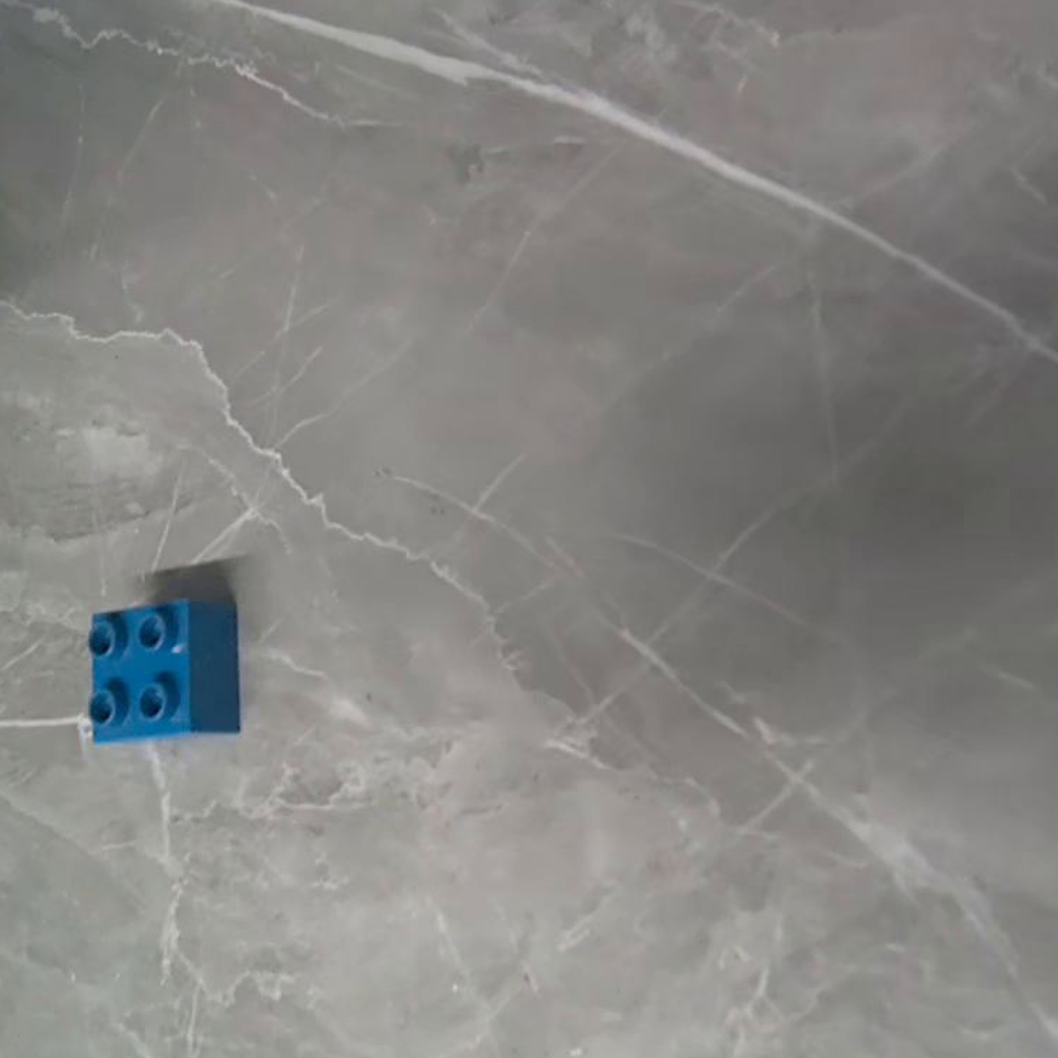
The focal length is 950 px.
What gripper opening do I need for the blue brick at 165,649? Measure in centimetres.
Approximately 3.7 cm.
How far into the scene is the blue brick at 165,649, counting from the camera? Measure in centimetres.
23.6 cm or so.
